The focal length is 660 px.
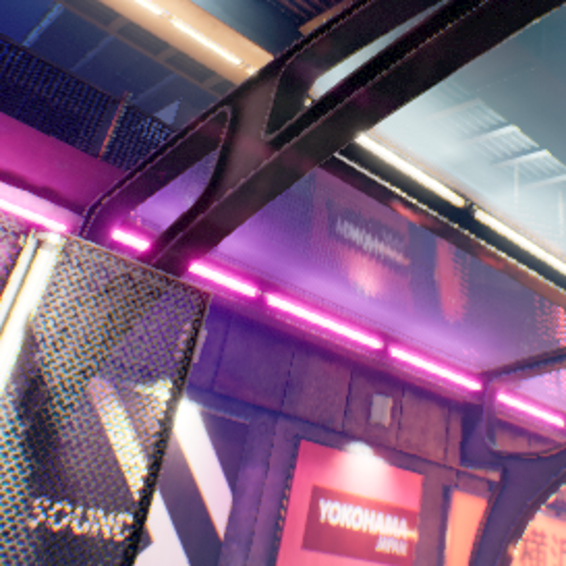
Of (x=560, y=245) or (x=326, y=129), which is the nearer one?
(x=326, y=129)

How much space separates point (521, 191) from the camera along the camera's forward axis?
23135 mm

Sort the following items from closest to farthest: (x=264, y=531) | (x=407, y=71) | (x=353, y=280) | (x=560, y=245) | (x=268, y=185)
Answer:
(x=407, y=71) < (x=268, y=185) < (x=264, y=531) < (x=353, y=280) < (x=560, y=245)

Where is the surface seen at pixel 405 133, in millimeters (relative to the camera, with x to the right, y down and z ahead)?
(3761, -4613, 19683)

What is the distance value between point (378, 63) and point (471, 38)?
0.71 m

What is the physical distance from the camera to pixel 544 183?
886 inches

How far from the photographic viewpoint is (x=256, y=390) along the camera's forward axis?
9965 millimetres

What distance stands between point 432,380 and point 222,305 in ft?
11.5

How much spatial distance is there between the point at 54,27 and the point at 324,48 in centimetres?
4872

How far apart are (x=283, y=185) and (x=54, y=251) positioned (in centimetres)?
166

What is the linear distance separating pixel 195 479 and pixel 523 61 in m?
11.6

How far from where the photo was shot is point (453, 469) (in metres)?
12.3

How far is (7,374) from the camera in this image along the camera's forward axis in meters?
4.09

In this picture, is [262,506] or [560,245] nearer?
[262,506]

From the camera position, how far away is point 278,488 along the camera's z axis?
1010 centimetres

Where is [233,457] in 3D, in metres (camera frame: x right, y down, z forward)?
(-0.62, 2.17, 9.54)

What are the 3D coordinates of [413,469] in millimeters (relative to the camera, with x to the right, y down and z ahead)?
(2154, 2877, 11535)

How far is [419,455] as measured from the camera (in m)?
11.9

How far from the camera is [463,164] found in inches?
837

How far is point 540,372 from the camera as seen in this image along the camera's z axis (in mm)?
10858

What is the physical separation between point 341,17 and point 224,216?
5.91 feet

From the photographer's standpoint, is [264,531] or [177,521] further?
[264,531]

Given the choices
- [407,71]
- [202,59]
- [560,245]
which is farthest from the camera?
[560,245]
